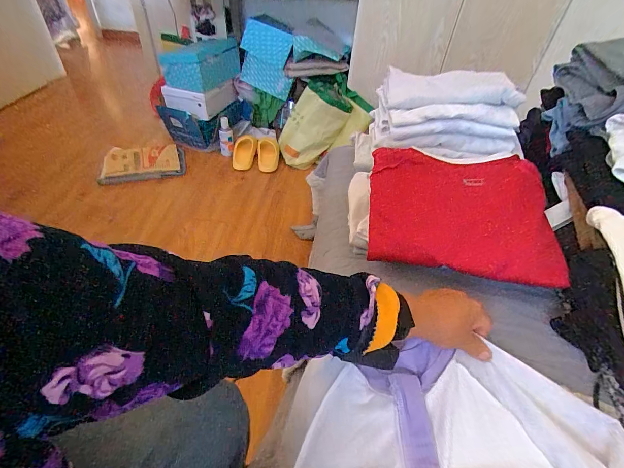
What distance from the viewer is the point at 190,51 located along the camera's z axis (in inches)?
56.42

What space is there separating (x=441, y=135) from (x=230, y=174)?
1104 mm

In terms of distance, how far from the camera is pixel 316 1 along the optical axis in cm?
122.5

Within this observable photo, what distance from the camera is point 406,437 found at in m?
0.332

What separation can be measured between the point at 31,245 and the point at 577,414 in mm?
516

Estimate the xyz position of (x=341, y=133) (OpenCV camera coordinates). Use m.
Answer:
(0.126, -0.433, 1.375)

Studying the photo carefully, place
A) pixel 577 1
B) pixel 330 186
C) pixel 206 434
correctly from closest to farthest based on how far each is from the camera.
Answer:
pixel 206 434 → pixel 330 186 → pixel 577 1

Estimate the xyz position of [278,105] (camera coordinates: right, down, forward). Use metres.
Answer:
(-0.181, -0.694, 1.724)

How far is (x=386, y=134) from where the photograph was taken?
62.7 centimetres

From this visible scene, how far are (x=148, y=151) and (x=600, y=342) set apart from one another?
175.5cm

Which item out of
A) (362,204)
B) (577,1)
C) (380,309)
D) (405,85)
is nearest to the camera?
(380,309)

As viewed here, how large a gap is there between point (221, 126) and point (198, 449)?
1450 millimetres

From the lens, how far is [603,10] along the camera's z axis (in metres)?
1.165

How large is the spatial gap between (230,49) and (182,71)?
0.885ft

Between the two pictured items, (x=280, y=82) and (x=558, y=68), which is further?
(x=280, y=82)

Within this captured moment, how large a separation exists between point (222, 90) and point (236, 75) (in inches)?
4.60

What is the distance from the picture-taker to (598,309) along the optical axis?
1.357 ft

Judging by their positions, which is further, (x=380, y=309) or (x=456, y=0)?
(x=456, y=0)

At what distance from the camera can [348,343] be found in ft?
0.995

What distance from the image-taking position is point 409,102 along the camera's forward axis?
0.587m

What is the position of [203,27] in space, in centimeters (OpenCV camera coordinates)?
(-60.5, -114.5, 175.6)

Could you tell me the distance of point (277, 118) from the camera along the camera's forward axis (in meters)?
1.855

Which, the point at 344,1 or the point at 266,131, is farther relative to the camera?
the point at 266,131
